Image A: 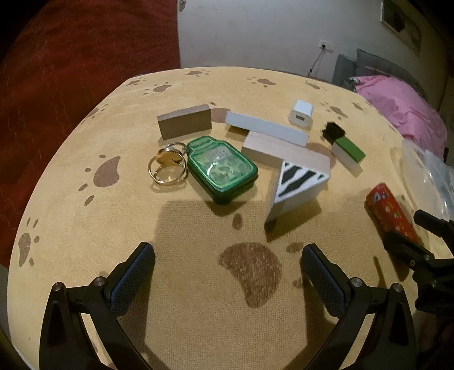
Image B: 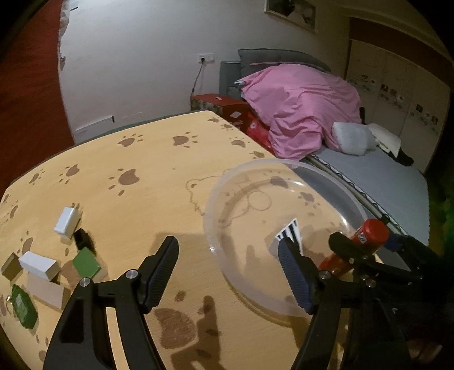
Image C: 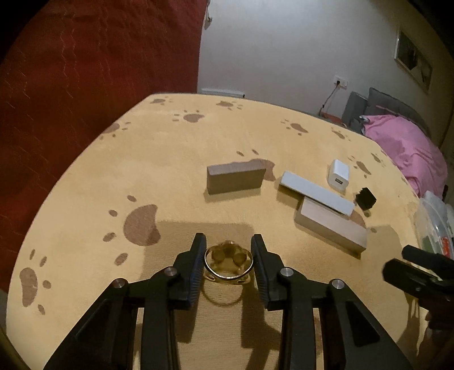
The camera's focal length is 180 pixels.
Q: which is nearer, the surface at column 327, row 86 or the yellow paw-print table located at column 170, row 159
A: the yellow paw-print table located at column 170, row 159
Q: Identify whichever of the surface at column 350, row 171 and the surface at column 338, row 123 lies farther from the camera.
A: the surface at column 338, row 123
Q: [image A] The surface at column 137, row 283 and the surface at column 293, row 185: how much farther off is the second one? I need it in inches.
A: approximately 1.4 inches
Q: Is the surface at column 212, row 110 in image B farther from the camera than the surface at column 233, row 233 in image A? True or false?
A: true
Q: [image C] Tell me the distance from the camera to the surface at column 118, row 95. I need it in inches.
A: approximately 11.0 inches
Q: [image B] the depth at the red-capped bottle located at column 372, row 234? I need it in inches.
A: approximately 4.1 inches
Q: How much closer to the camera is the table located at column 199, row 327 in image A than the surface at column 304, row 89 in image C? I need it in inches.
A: 49.8 inches
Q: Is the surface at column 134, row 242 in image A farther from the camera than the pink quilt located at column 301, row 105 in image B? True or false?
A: false
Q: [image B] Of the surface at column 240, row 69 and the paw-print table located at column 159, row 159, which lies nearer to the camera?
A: the paw-print table located at column 159, row 159
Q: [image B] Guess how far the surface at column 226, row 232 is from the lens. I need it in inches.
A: approximately 8.2 inches
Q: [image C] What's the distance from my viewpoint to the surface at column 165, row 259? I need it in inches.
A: approximately 4.9 inches
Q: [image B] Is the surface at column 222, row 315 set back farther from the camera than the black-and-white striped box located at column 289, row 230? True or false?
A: false
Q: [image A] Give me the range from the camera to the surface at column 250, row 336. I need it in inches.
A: approximately 3.2 inches
